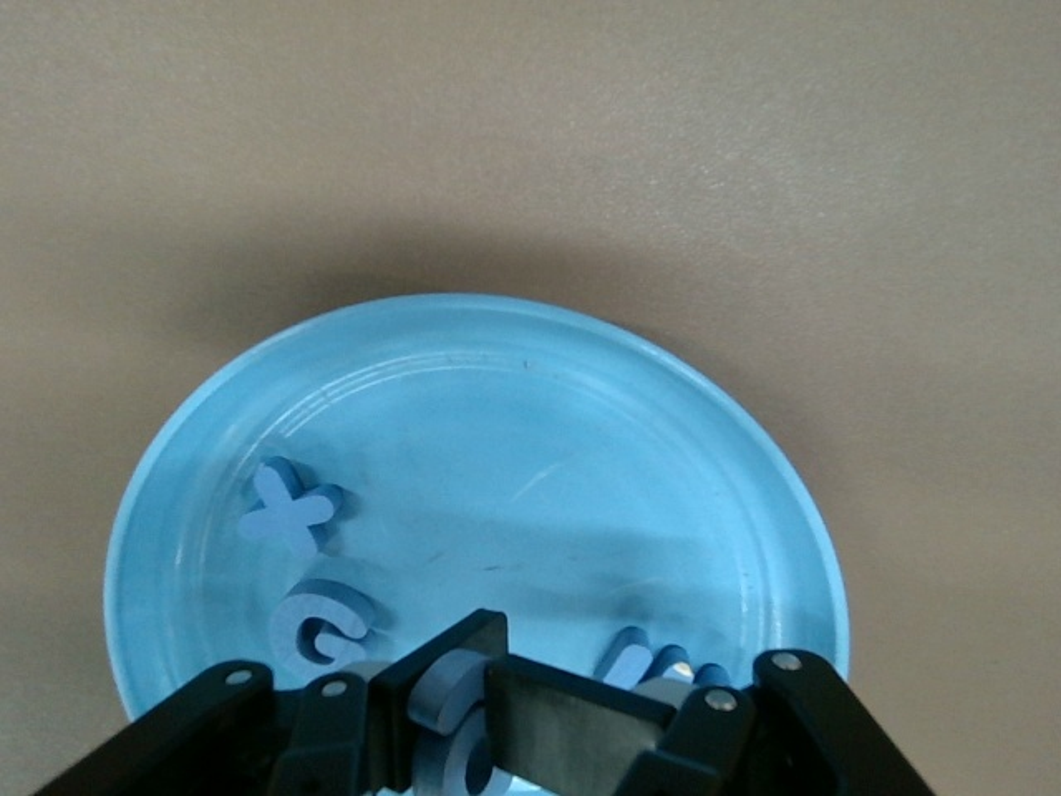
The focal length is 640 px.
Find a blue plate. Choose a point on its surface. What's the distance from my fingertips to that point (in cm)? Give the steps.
Where the fingertips would meet: pixel (492, 634), depth: about 16.4 cm
Blue plate: pixel (536, 468), depth: about 17.5 cm
Ahead = object depth - fingertip depth = 17.5 - 16.4 = 1.1 cm
Right of the fingertips: about 1.1 cm
Down from the fingertips: about -4.1 cm
Distance = sqrt(ahead^2 + right^2 + down^2) = sqrt(1.1^2 + 1.1^2 + (-4.1)^2) = 4.4 cm
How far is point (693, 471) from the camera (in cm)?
16.9
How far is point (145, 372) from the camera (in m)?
0.180
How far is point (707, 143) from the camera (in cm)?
15.6
